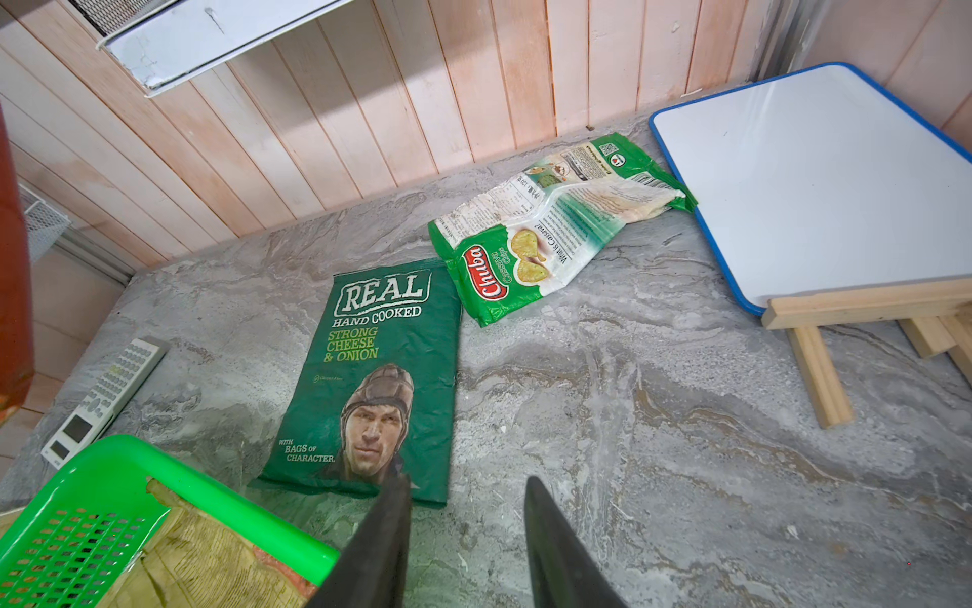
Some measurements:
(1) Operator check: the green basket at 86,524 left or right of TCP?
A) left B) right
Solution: A
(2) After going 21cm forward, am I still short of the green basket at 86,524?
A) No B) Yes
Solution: A
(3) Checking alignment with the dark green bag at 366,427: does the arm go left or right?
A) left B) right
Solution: A
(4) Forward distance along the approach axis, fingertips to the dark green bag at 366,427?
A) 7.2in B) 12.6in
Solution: A
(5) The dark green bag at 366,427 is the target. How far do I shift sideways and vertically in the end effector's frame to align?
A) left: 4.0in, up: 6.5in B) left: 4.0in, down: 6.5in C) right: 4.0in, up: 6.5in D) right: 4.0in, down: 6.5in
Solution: B
